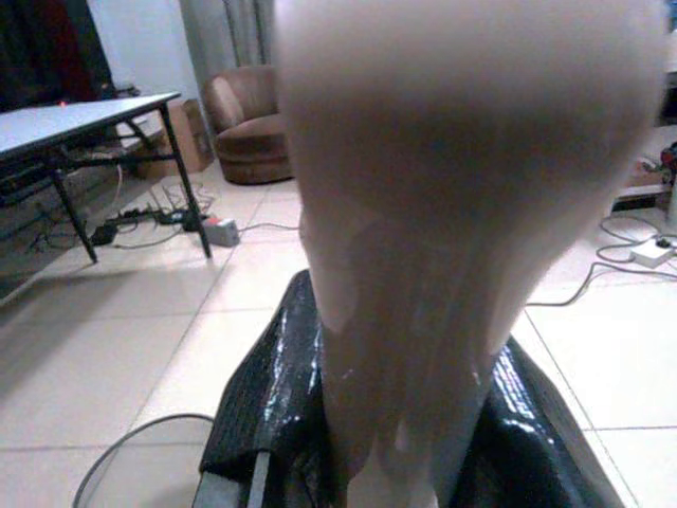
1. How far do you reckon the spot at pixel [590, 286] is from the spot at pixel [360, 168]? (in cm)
146.3 cm
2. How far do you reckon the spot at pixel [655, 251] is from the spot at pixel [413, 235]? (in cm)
164.9 cm
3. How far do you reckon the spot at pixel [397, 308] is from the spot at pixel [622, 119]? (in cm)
3.8 cm
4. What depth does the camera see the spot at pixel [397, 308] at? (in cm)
6.3 cm
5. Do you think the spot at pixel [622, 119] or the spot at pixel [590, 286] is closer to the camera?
the spot at pixel [622, 119]
